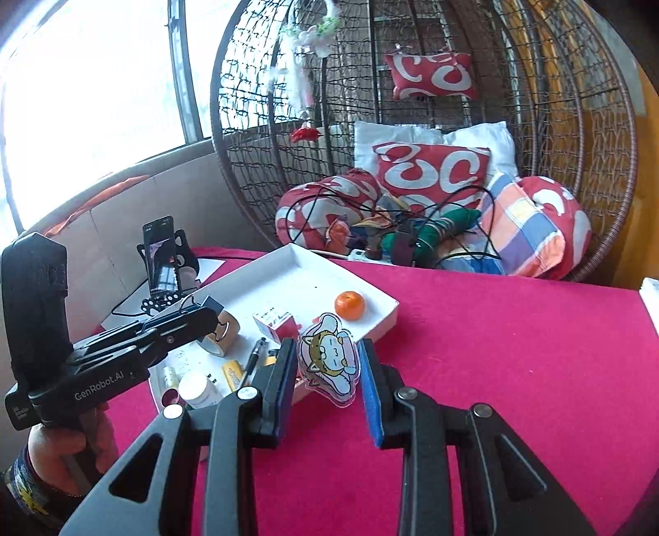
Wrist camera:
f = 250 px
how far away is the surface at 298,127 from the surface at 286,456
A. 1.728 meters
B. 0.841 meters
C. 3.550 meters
B. 0.841 meters
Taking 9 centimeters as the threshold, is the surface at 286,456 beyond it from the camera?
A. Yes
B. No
A. Yes
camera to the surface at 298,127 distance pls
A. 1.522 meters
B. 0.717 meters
B. 0.717 meters
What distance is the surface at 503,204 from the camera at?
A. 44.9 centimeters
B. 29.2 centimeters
A. 44.9 centimeters
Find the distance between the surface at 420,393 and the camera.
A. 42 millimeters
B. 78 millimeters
B. 78 millimeters
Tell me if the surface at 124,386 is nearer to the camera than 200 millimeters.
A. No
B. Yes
B. Yes
